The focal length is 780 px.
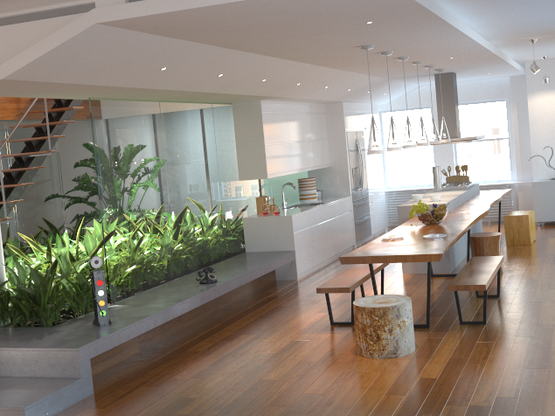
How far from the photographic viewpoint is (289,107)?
414 inches

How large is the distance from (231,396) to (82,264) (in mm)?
2612

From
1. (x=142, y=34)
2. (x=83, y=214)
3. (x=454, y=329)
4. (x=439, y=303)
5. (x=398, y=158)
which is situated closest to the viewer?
(x=142, y=34)

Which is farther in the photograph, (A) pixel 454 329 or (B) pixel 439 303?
(B) pixel 439 303

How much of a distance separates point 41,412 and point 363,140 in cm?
833

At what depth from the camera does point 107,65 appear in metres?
5.61

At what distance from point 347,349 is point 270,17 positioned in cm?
277

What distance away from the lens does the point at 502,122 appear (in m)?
13.6

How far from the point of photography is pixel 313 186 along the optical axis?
1136cm

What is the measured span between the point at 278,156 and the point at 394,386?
5.21 m

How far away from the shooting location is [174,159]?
8.41 m

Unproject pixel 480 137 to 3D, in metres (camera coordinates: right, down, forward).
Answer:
(2.94, -1.02, 11.08)

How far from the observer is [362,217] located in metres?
12.4

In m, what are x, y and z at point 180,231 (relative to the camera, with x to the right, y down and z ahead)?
(-1.04, 0.25, 8.46)

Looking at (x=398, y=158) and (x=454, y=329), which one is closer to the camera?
(x=454, y=329)

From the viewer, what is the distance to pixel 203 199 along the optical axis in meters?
8.96

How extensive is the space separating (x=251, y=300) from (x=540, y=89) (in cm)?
677

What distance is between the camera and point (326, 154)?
1181cm

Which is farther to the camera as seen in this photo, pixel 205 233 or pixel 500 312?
pixel 205 233

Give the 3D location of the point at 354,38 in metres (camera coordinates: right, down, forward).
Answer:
(0.64, -1.41, 6.37)

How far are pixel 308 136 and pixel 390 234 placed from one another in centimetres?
369

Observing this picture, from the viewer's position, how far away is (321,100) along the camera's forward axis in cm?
1106

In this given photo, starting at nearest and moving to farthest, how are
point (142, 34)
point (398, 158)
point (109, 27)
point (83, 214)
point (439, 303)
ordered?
point (109, 27) → point (142, 34) → point (439, 303) → point (83, 214) → point (398, 158)
